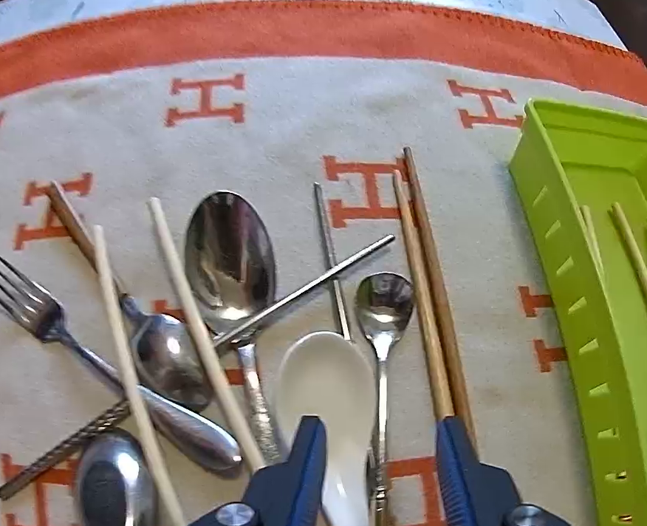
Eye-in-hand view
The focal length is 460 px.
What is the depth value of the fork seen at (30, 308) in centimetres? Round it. 19 cm.
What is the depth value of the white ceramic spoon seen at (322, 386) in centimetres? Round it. 17 cm.
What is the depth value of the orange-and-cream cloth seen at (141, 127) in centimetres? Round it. 24 cm.
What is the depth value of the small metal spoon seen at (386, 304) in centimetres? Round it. 20 cm.
